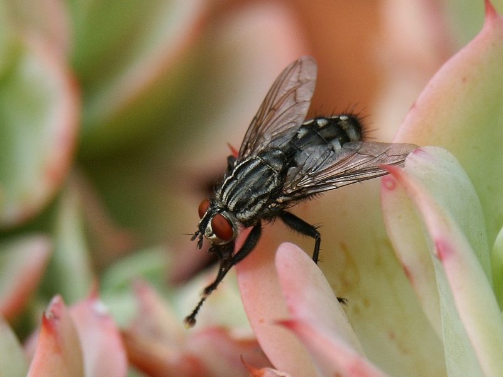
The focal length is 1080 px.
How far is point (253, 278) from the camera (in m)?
0.062
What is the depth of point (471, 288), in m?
0.052
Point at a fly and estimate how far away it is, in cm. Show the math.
Position in the image: (285, 169)
Endpoints: (185, 322), (337, 115)
Size in the image = sqrt((337 - 185)**2 + (322 - 115)**2) = 257 px
True size ~ 1.8 cm
Distance = focal length * true size / size in the image = 1080 * 1.8 / 257 = 7.6 cm
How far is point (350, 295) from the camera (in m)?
0.064
